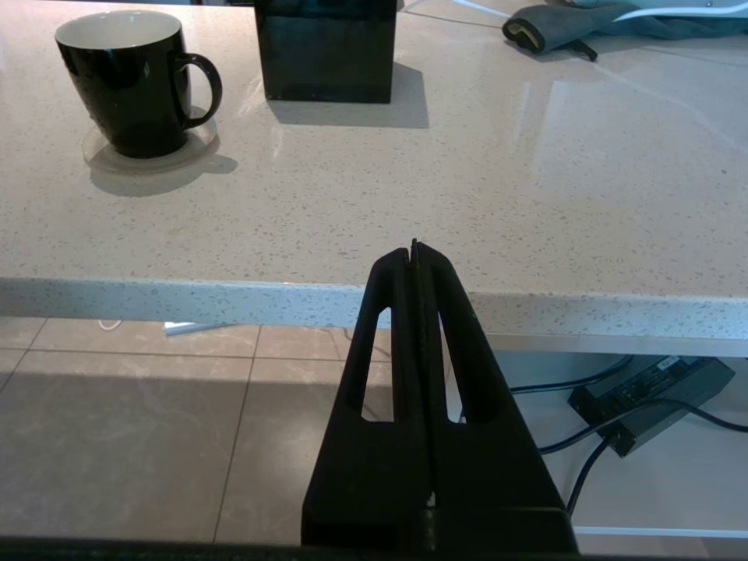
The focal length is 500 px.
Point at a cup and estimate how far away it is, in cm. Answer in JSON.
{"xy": [127, 59], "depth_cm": 35.8}
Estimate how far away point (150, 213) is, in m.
0.359
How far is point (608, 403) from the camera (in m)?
0.644
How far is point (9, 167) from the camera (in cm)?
39.7
